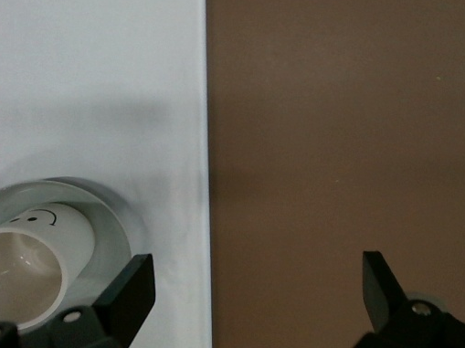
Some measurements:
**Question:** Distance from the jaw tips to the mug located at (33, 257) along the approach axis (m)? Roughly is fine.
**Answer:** 0.22 m forward.

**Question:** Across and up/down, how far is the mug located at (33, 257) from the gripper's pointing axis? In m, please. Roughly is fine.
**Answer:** Go 0.27 m to the left and 0.11 m down.

